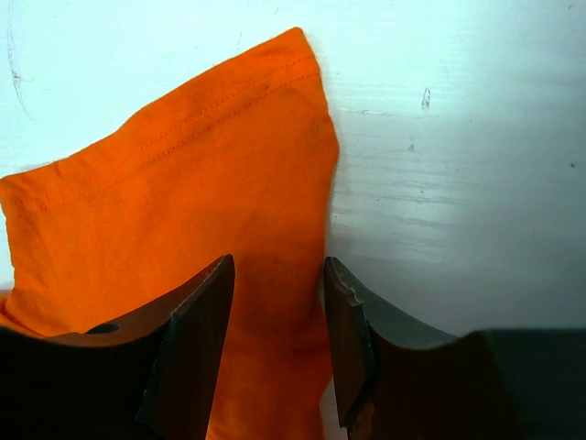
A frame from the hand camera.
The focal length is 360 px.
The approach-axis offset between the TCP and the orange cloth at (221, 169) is 3.4 cm.
